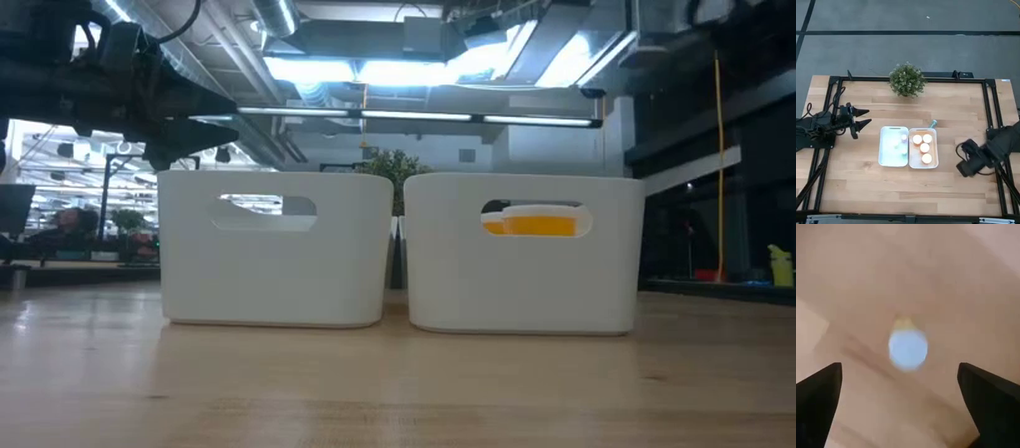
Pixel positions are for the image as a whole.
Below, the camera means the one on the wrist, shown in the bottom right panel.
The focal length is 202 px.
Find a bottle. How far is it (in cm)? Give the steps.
Pixel: (908, 350)
Edge pixels: (888, 344), (927, 344)
Apparent size = 927 - 888 = 39 px
True size ≈ 2.7 cm
Distance = focal length · true size / apparent size = 202 · 2.7 / 39 = 14.0 cm
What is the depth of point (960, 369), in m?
0.107
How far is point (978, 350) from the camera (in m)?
0.203
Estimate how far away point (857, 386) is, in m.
0.220
